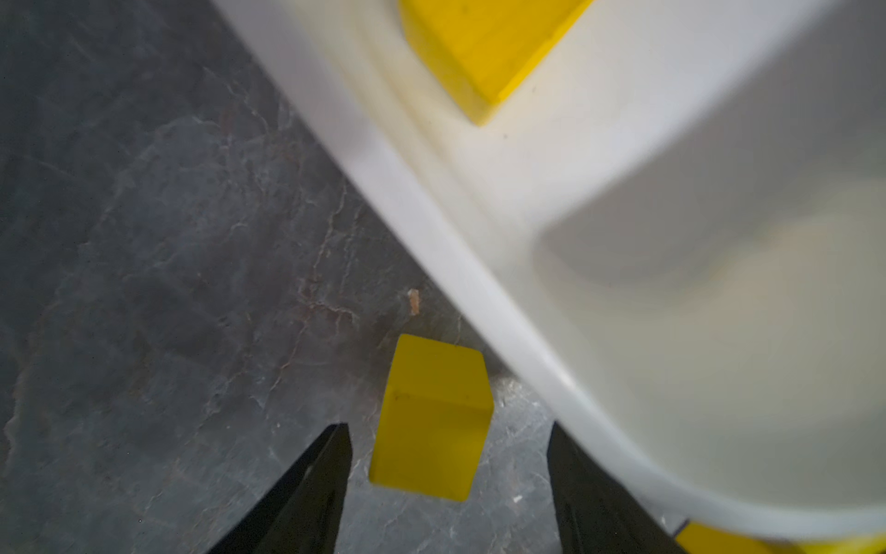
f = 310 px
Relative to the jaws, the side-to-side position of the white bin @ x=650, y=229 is 63 millimeters right.
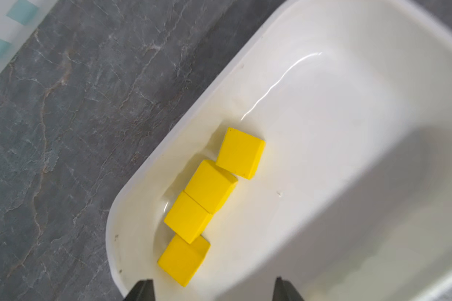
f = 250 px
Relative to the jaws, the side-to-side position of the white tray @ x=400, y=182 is 141 millimeters right.
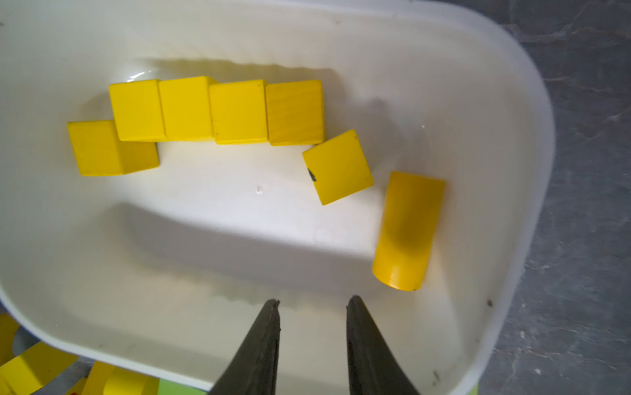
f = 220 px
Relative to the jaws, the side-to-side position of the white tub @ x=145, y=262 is 126 millimeters left.
